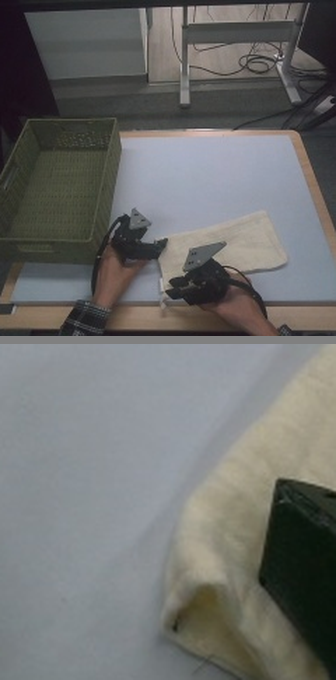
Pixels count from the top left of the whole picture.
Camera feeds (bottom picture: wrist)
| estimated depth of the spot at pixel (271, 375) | 0.142 m |
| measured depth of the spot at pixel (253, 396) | 0.137 m |
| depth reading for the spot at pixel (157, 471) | 0.120 m |
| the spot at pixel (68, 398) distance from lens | 0.125 m |
